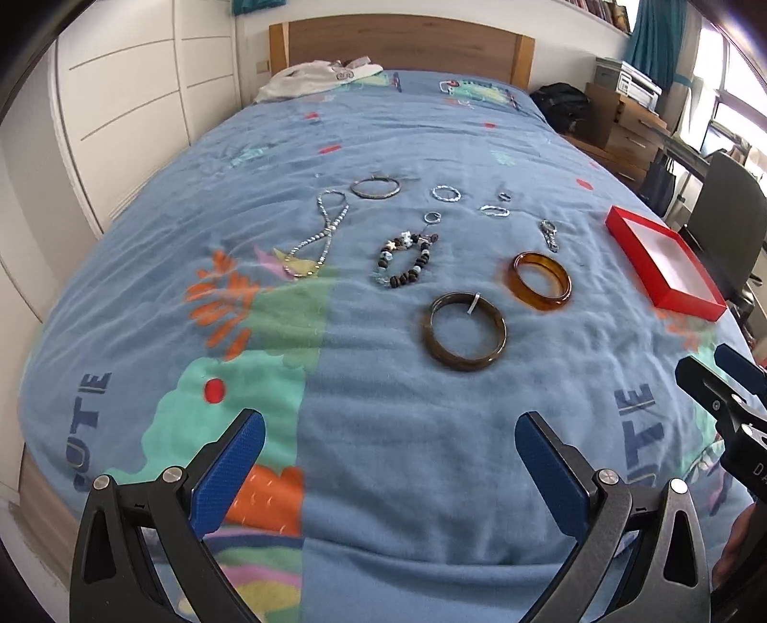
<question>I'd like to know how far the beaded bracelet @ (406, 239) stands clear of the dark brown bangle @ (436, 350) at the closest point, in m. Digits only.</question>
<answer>0.046</answer>
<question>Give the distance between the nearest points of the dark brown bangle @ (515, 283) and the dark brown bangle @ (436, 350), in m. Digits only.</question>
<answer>0.060</answer>
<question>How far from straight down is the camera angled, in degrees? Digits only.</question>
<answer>39</answer>
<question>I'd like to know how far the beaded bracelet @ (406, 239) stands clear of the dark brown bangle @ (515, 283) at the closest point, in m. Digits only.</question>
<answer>0.082</answer>
